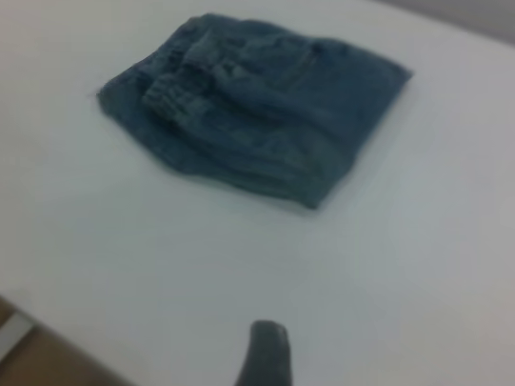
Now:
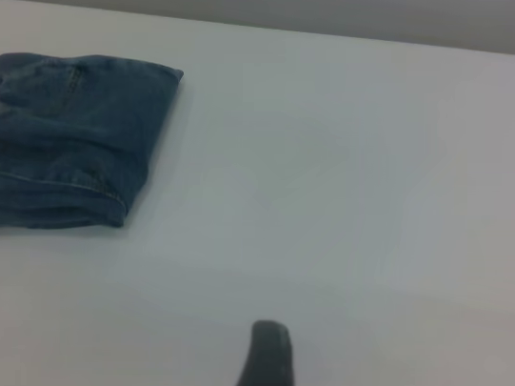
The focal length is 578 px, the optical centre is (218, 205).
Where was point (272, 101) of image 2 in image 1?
[499, 125]
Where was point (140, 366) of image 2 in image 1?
[301, 342]
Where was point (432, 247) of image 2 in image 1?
out of view
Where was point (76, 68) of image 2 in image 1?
[312, 48]
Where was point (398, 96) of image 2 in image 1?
out of view
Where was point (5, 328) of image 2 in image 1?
[193, 267]
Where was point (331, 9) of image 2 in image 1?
out of view
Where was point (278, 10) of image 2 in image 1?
out of view
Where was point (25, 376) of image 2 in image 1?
[200, 314]
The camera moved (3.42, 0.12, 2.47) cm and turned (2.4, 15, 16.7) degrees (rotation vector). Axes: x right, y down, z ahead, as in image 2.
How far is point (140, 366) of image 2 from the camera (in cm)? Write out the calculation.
In image 1: (301, 342)
Lens distortion: small
With the camera's turn undone = (301, 342) rotated by (-2.4, -15, -16.7) degrees = (190, 358)
Shift in x = 190 − 140 = 50 px
Pixels from centre = 190 − 218 = -28 px
Depth = (focal length × move right − pixels from centre × move ahead) / shift = (578 × 3.42 − (-28) × 2.47) / 50 = (1976.76 − (-69.16)) / 50 = 2045.92 / 50 = 40.9 cm
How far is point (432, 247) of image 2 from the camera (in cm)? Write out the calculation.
In image 1: out of view, so can't triangulate
Depth ≈ 50.8 cm
